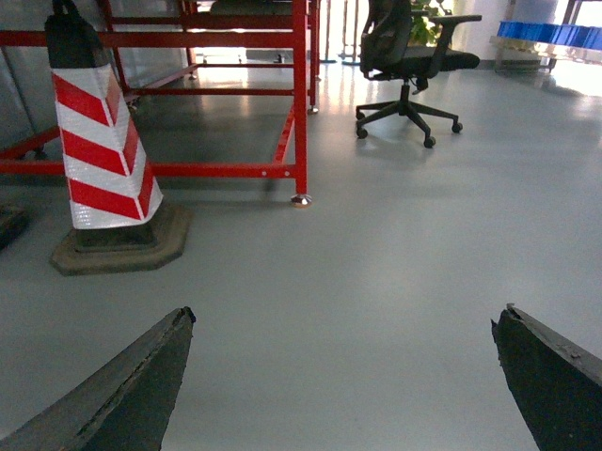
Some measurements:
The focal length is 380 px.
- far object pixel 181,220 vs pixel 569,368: pixel 181,220
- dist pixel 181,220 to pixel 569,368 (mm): 1273
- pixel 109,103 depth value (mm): 963
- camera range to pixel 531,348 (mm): 83
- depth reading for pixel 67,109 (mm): 939
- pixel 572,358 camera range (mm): 75
